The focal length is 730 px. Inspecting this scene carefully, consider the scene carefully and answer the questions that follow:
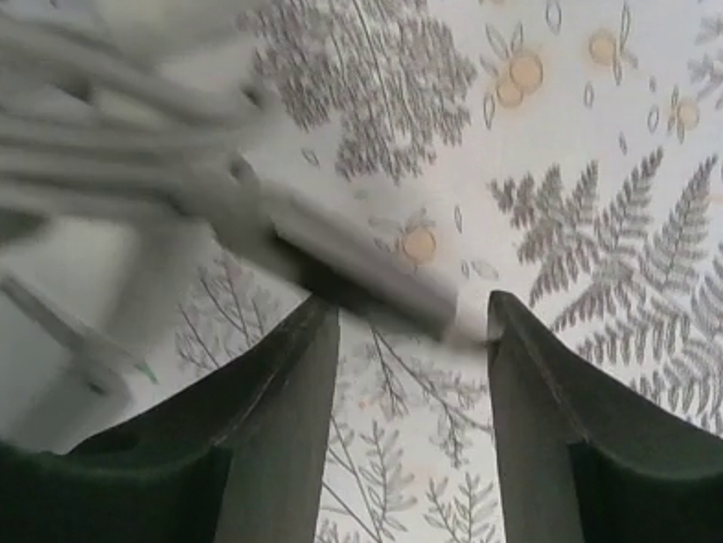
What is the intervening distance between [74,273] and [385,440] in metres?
0.141

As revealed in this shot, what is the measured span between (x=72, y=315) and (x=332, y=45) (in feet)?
0.386

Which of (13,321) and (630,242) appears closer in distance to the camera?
(13,321)

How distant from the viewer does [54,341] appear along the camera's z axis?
11.6 centimetres

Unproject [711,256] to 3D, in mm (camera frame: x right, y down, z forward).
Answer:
(111, -4, 221)

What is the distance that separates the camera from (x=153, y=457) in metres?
0.069

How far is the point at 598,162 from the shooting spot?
21.3 centimetres

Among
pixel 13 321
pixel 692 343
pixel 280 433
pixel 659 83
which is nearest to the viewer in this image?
pixel 280 433

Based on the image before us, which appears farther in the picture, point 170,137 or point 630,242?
point 630,242

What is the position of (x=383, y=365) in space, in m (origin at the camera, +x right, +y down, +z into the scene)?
(0.007, 0.029, 0.226)

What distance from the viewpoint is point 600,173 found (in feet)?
0.700

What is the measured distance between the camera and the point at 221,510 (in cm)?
6.5

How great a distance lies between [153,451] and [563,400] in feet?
0.154

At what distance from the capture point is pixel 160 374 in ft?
0.736

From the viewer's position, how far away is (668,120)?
210 millimetres

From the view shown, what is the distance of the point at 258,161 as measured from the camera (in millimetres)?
209

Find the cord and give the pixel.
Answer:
[13, 127]

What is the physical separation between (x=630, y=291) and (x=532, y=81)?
7.3cm
